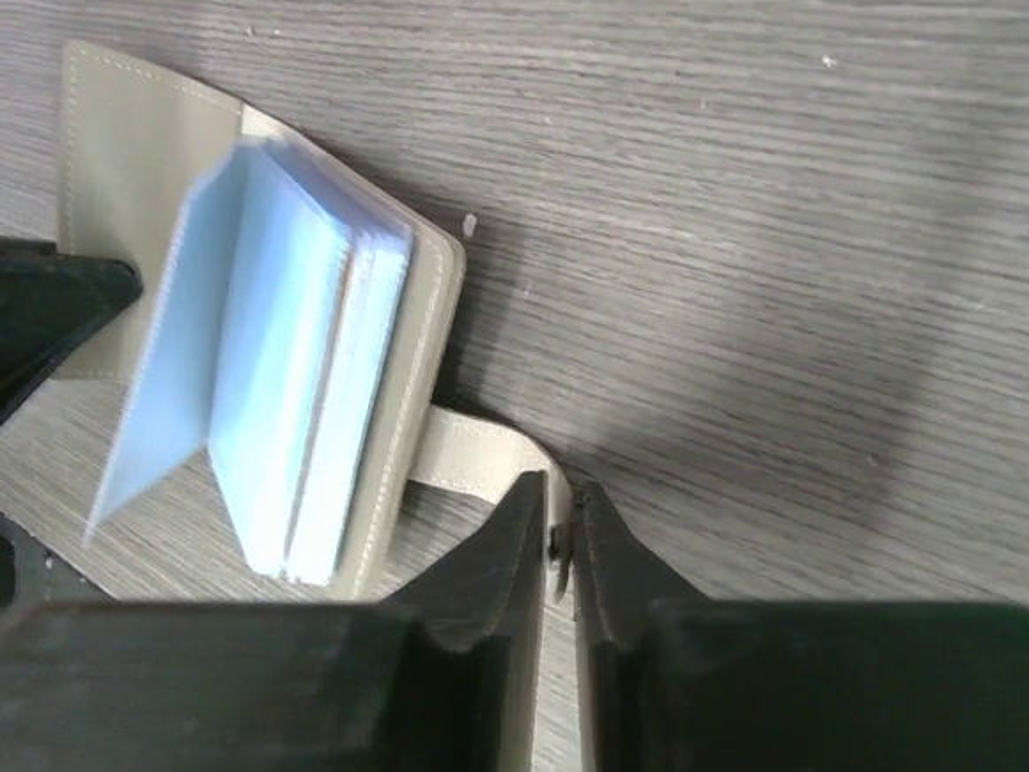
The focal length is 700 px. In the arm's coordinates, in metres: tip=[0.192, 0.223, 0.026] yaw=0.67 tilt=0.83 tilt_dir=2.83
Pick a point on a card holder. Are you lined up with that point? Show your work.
Card holder: pixel (147, 133)
Going straight down, the gripper lands at: (584, 477)
Offset right in the image: about -0.138 m
Offset up in the image: about 0.085 m
Image right, in the arm's axes = (cos(yaw), sin(yaw)) = (cos(0.67), sin(0.67)) = (0.784, 0.621)
Image up, in the arm's axes = (-sin(yaw), cos(yaw)) = (-0.621, 0.784)
Move = offset right * image right + offset up * image up = -0.138 * (0.784, 0.621) + 0.085 * (-0.621, 0.784) = (-0.161, -0.019) m
Goal = tip + move = (0.192, 0.223) + (-0.161, -0.019) = (0.031, 0.204) m
Distance to move = sqrt((-0.161)^2 + (-0.019)^2) = 0.162 m
Lined up (within 0.02 m)? 0.162 >= 0.02, so no
